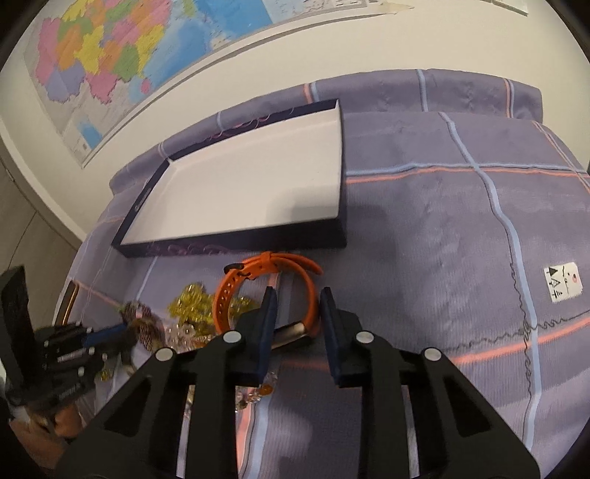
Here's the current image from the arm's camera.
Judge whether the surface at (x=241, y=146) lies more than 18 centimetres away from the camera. yes
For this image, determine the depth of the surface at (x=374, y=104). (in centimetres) approximately 27.4 centimetres
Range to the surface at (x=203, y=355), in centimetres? approximately 6.8 centimetres
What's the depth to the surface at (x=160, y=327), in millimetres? approximately 163 millimetres
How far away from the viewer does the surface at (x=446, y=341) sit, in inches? approximately 3.7 inches
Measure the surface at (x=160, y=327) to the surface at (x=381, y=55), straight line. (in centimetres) approximately 42.5 centimetres
